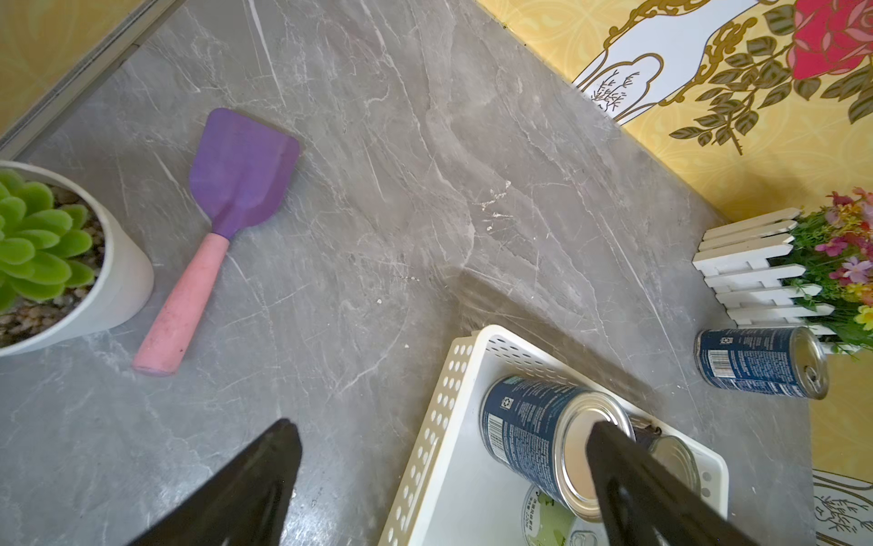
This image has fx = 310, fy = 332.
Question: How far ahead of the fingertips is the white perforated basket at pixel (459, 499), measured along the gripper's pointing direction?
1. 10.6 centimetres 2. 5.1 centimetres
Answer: 1. 10.6 centimetres

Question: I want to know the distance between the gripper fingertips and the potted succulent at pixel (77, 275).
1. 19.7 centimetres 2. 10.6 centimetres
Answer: 1. 19.7 centimetres

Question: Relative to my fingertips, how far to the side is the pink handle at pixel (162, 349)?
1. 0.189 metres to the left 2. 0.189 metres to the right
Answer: 1. 0.189 metres to the left

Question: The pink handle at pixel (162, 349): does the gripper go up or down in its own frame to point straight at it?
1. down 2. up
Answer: 1. down

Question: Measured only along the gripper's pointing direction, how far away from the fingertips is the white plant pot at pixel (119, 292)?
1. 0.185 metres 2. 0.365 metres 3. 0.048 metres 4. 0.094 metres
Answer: 4. 0.094 metres

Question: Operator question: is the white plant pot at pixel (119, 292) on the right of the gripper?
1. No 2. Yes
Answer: 1. No

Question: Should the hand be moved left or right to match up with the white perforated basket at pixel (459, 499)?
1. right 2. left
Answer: 1. right

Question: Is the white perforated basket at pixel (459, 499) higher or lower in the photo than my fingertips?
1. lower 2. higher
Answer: 1. lower

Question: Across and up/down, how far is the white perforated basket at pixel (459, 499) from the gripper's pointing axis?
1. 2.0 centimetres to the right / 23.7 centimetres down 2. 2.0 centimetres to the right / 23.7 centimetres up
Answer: 1. 2.0 centimetres to the right / 23.7 centimetres down

